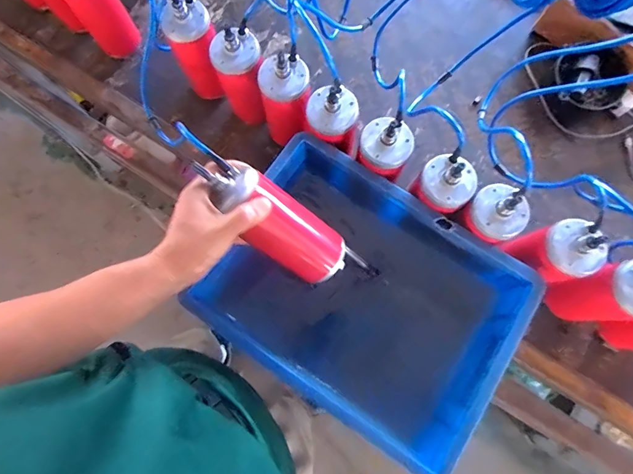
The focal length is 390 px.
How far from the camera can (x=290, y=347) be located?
1.977ft

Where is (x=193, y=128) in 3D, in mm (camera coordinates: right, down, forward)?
(-234, -209, 736)

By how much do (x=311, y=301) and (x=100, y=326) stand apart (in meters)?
0.30

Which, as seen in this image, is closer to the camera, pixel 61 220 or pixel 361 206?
pixel 361 206

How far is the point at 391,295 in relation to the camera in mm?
598

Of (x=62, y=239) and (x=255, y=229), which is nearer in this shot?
(x=255, y=229)

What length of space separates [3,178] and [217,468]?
4.963ft

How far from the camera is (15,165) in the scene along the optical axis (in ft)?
4.56

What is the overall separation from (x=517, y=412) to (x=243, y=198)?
124.8 centimetres

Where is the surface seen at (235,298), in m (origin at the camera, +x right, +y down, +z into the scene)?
(-0.122, 0.092, 0.593)

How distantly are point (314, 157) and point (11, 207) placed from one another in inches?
53.67

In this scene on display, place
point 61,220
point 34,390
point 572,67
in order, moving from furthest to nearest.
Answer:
point 61,220 → point 572,67 → point 34,390

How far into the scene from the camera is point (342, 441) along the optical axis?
3.989 ft

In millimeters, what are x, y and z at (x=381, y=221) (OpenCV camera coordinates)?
(100, -25, 594)

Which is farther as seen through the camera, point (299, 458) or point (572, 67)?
point (572, 67)

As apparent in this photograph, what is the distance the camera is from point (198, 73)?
0.63 metres

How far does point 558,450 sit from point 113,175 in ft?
5.67

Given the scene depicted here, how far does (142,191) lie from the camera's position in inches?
58.57

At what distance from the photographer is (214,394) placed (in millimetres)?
470

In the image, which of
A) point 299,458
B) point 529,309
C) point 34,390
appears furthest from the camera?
point 299,458

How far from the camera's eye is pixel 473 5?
29.97 inches

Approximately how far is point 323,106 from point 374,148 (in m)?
0.09

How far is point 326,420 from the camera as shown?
1.22m
